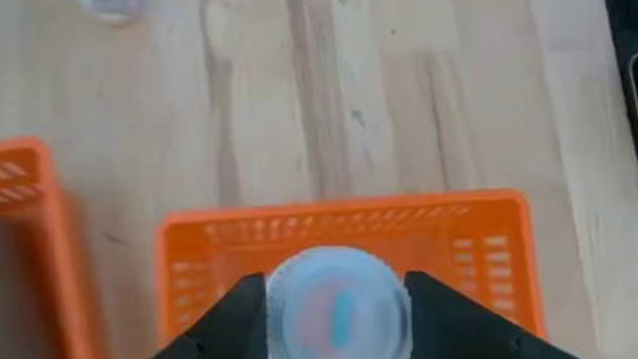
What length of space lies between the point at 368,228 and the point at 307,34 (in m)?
0.112

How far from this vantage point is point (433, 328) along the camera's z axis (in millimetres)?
85

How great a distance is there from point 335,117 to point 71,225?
0.477 ft

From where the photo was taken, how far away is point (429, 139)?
26.0cm

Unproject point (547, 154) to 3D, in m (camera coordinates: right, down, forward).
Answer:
(0.123, -0.013, 0.267)

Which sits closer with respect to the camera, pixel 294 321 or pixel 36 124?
pixel 294 321

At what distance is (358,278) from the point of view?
3.82 inches

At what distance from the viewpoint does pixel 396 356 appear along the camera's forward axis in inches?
3.64

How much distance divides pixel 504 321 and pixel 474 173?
191mm

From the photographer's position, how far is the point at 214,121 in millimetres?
248

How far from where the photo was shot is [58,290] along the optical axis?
0.728ft

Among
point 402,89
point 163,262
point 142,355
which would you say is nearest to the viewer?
point 163,262

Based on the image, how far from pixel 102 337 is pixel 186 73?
0.461 ft

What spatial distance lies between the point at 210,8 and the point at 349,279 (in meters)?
0.207

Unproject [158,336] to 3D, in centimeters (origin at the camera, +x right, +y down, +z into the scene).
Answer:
(-7.9, 7.7, 22.8)

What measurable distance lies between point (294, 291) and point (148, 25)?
0.207 m

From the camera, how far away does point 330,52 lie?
26.2cm

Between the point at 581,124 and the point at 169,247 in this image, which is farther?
the point at 581,124

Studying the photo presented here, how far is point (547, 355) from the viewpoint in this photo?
67 millimetres

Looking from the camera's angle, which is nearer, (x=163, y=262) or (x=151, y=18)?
(x=163, y=262)

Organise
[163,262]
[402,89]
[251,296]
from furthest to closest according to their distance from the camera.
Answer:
[402,89]
[163,262]
[251,296]

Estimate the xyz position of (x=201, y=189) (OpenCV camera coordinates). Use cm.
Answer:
(-6.0, 0.5, 24.2)

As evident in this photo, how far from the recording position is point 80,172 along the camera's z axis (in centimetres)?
23.6
